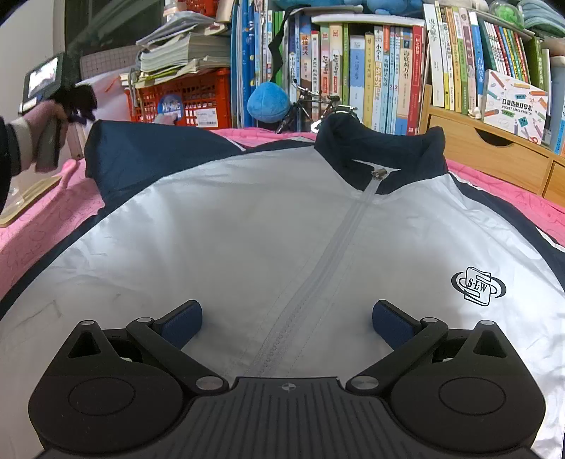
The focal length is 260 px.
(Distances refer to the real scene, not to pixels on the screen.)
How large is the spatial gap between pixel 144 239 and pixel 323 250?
143 millimetres

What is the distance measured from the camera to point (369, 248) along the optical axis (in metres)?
0.185

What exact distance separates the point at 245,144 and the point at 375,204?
25.9cm

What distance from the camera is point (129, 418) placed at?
3.8 centimetres

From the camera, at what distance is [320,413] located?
46 mm

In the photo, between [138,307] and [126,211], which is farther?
[126,211]

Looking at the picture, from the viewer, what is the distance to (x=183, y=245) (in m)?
0.188

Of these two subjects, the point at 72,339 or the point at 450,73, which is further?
the point at 450,73

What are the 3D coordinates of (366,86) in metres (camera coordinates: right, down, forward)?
(0.138, -0.280, 0.395)

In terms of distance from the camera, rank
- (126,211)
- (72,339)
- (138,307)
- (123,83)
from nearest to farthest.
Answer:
(72,339) → (138,307) → (126,211) → (123,83)

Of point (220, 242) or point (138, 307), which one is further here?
point (220, 242)

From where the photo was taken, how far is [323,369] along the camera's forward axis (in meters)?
0.117

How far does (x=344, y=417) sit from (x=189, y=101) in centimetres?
61.2

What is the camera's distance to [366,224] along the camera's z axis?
210 millimetres

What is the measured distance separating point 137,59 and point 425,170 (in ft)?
2.474

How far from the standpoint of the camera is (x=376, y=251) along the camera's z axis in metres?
0.184

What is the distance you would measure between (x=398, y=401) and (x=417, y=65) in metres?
0.437

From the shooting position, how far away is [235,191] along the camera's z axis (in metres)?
0.245

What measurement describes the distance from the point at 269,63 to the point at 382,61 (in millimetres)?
203

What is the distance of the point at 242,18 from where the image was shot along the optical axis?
354 mm

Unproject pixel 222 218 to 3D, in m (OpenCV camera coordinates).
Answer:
(-0.054, -0.022, 0.214)

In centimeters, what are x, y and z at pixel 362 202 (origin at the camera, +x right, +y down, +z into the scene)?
(7.0, -3.9, 23.9)

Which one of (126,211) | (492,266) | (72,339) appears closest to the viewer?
(72,339)
